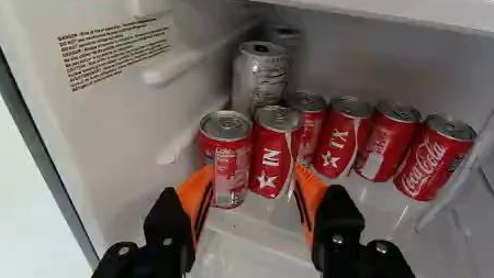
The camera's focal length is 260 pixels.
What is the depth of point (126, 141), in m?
0.20
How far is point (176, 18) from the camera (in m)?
0.22
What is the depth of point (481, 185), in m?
0.39
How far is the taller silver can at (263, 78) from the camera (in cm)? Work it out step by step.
Physical span ~ 6.5 cm
Opposite edges: (232, 75), (287, 82)
Span in pixels = sqrt((287 - 232)**2 + (82 - 75)**2) = 55 px
Depth = focal length * physical span / span in pixels = 260 * 6.5 / 55 = 30.7 cm
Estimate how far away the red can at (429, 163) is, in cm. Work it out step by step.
Physical span ~ 10.7 cm
Opposite edges: (410, 196), (456, 121)
Span in pixels = sqrt((456 - 410)**2 + (196 - 121)**2) = 88 px
Depth = focal length * physical span / span in pixels = 260 * 10.7 / 88 = 31.6 cm
